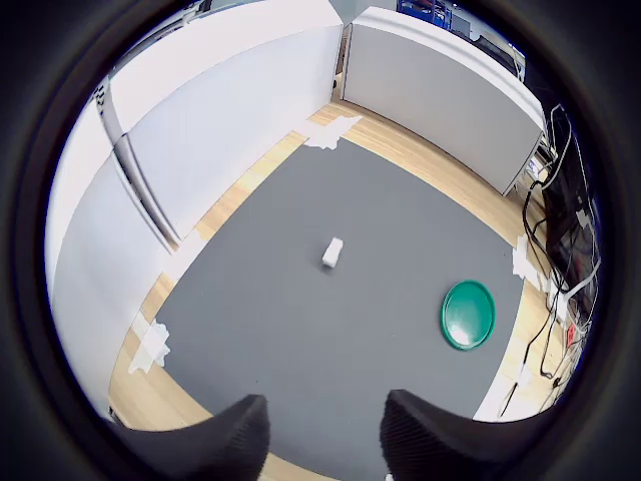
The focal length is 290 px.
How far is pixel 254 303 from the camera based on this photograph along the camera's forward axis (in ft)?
0.915

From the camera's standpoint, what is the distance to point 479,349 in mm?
263

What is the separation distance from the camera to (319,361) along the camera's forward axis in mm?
257

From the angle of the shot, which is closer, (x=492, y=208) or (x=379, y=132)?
(x=492, y=208)

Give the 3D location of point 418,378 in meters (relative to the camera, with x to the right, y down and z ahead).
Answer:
(0.099, 0.136, 0.250)

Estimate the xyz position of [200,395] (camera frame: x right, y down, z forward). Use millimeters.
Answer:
(-129, 155, 225)

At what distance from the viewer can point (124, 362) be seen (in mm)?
220

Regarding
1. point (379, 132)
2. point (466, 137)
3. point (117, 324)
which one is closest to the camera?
point (117, 324)

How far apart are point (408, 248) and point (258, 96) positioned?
252 mm

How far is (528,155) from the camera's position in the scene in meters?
0.271

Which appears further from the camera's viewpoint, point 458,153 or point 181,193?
point 458,153

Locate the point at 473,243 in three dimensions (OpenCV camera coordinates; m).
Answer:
(0.200, -0.007, 0.328)

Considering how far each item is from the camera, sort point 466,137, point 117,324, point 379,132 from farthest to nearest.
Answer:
point 379,132 → point 466,137 → point 117,324

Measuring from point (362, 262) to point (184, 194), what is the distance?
20.7cm

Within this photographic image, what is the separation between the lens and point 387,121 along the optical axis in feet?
1.397

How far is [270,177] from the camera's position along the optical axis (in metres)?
0.352

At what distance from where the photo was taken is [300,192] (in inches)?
13.50

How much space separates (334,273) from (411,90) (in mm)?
301

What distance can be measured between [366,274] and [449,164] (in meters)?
0.242

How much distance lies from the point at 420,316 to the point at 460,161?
0.914 ft

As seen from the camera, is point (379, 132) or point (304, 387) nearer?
point (304, 387)

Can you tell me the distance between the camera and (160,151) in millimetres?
192

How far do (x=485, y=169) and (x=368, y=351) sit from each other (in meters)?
0.340
